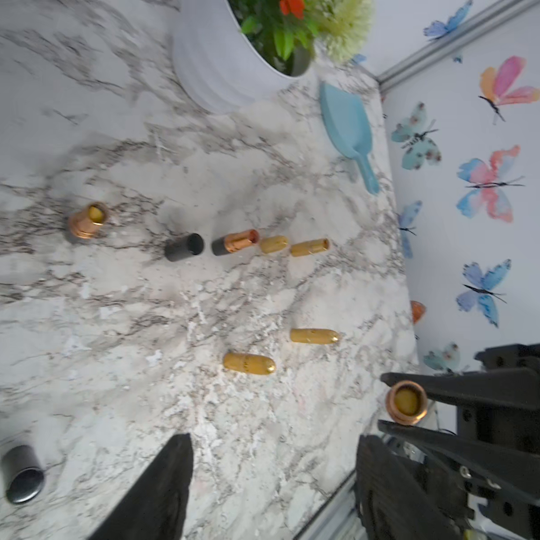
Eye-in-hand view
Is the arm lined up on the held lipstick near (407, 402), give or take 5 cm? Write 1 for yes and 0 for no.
0

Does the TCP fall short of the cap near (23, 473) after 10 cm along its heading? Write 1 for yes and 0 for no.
0

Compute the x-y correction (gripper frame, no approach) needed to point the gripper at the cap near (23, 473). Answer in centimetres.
Left by 15.7 cm, down by 10.1 cm

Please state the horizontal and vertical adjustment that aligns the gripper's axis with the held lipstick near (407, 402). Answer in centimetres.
Right by 6.9 cm, down by 3.8 cm

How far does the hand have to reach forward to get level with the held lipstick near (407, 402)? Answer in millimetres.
50 mm

